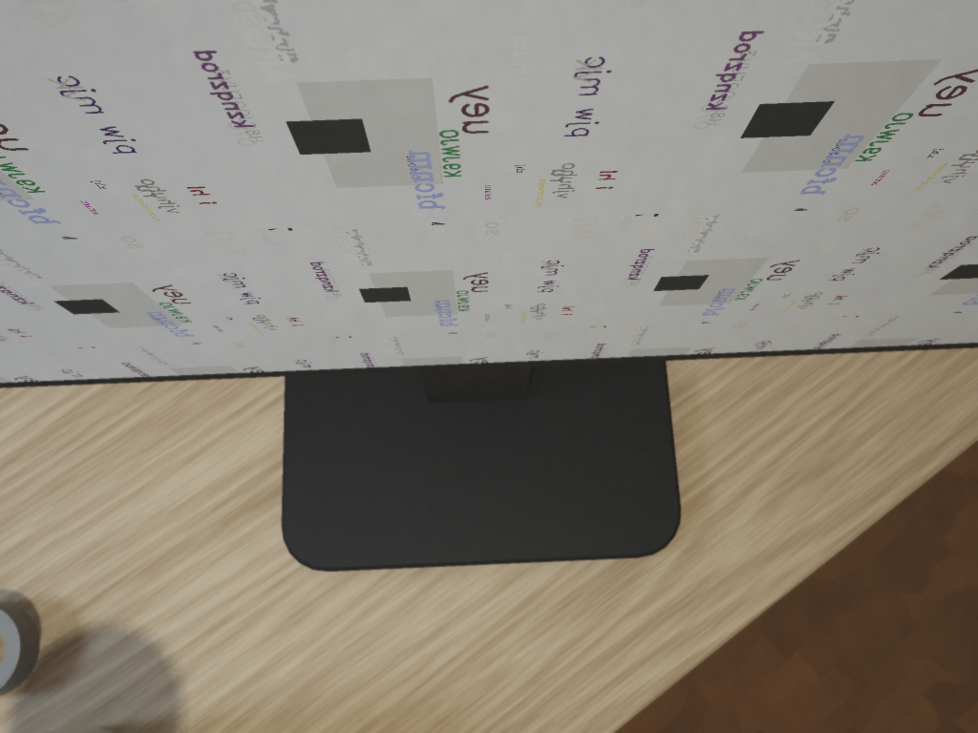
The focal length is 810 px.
What's the depth to the spot at (685, 130)? Tell me briefly.
Close to 17.0 cm.
What's the depth to the monitor seen at (479, 233)? Tell me briefly.
Close to 21.5 cm.
What's the depth to the spot at (114, 183)? Tell me briefly.
Close to 18.1 cm.
